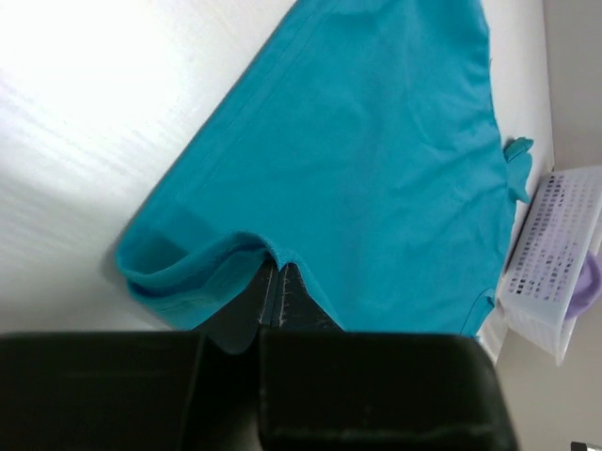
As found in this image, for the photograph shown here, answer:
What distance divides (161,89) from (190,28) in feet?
0.099

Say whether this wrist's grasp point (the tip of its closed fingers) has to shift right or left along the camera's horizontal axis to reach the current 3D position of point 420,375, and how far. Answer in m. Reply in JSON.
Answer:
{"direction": "right", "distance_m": 0.016}

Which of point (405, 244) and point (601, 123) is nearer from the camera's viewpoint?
point (405, 244)

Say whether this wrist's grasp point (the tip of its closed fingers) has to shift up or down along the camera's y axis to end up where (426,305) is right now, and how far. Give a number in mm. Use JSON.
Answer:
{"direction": "down", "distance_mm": 69}

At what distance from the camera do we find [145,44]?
0.148 metres

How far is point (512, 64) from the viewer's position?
45.9cm

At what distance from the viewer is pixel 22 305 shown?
0.447 ft

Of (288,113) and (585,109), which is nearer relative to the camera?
(288,113)

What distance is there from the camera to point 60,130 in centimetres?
13.3

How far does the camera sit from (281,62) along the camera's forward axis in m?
0.201

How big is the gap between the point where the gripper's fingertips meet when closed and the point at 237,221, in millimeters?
61

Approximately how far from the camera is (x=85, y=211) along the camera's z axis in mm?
145

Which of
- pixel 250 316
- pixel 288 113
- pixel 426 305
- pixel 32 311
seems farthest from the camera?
pixel 426 305

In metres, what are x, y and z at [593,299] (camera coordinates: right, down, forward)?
(0.600, 0.141, 0.732)

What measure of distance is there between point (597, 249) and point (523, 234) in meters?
0.270

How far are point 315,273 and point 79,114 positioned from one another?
17.2 cm

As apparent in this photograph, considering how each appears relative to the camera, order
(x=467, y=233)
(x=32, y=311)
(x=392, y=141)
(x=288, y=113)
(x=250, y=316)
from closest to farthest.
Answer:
(x=250, y=316)
(x=32, y=311)
(x=288, y=113)
(x=392, y=141)
(x=467, y=233)

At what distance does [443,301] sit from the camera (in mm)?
447

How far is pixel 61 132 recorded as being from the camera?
13.3 cm

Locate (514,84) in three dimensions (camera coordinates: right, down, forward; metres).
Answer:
(0.290, -0.191, 0.481)

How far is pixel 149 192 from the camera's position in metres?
0.162

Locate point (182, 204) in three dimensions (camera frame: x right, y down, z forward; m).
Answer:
(-0.053, -0.012, 0.176)

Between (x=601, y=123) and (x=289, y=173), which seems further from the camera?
(x=601, y=123)

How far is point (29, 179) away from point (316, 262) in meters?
0.173

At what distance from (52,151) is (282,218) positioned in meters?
0.125

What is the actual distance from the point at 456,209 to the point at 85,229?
15.01 inches

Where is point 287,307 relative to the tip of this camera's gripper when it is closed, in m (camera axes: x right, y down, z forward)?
(0.004, 0.003, -0.054)
